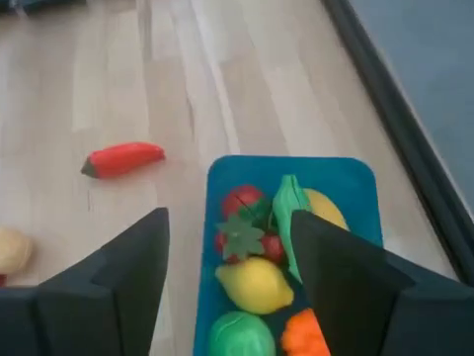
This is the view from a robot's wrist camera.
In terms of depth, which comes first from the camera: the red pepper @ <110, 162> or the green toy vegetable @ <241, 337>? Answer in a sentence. Comparing the red pepper @ <110, 162> with the green toy vegetable @ <241, 337>, the nearer to the camera is the green toy vegetable.
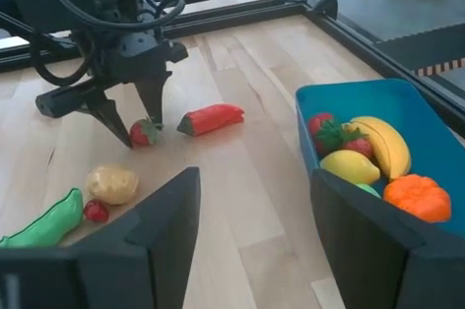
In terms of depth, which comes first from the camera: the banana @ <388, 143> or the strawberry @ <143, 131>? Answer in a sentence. Comparing the banana @ <388, 143> with the strawberry @ <143, 131>, the nearer to the camera is the banana.
